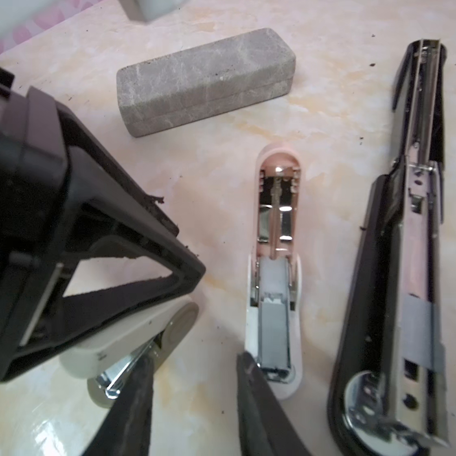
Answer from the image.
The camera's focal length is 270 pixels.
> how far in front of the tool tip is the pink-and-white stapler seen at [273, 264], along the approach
About 2.2 in.
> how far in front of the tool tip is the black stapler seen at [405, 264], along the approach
About 1.6 in.
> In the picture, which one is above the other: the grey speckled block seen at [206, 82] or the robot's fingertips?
The grey speckled block seen at [206, 82] appears above the robot's fingertips in the picture.
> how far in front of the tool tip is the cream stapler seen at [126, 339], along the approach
About 0.5 in.
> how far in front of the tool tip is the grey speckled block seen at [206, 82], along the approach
About 7.6 in.
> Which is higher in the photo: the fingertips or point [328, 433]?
The fingertips are higher in the photo.
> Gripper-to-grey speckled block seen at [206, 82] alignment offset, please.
It needs 0.6 in to the right and 3.0 in up.
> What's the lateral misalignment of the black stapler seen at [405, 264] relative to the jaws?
4.0 in to the right.
